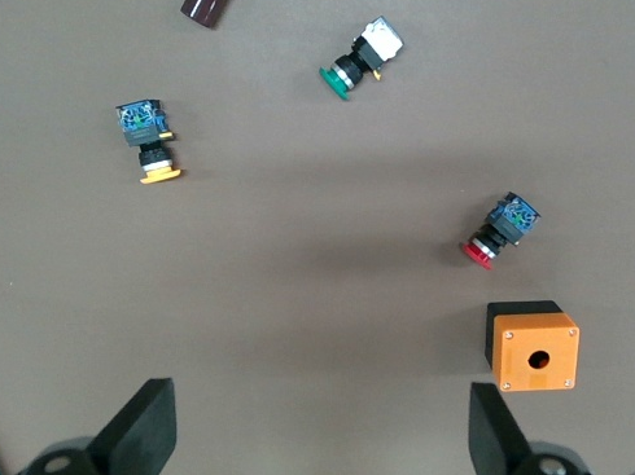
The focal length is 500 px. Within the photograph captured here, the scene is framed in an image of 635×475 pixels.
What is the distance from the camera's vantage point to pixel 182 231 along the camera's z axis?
0.547 m

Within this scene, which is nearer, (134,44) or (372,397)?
(134,44)

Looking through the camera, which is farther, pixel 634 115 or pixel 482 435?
pixel 634 115

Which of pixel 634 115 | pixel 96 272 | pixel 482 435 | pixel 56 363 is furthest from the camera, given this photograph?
pixel 56 363

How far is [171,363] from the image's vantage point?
1.968ft

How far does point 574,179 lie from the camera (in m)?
0.495

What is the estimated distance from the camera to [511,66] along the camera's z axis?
0.466 m

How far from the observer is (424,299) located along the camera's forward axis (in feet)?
1.808

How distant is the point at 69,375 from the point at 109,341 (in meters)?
0.070

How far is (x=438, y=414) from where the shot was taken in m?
0.597

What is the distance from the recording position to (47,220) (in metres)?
0.555

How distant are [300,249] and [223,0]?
25.6 centimetres

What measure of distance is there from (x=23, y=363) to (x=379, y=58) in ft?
1.726

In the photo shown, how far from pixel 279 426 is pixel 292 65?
0.417m

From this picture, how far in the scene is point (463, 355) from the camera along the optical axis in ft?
1.868

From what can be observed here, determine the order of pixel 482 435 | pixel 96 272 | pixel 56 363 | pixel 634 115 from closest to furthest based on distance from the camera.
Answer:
pixel 482 435 → pixel 634 115 → pixel 96 272 → pixel 56 363

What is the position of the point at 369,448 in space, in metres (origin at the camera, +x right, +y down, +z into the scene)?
(0.065, 0.256, 0.619)

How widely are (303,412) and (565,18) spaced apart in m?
0.512

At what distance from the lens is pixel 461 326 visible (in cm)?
55.8

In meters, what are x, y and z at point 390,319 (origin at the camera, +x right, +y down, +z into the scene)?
(0.082, 0.091, 0.562)

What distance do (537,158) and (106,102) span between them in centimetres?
43.7

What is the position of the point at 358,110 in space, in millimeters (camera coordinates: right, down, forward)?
(41, -127, 492)

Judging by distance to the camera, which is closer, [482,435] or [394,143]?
[482,435]
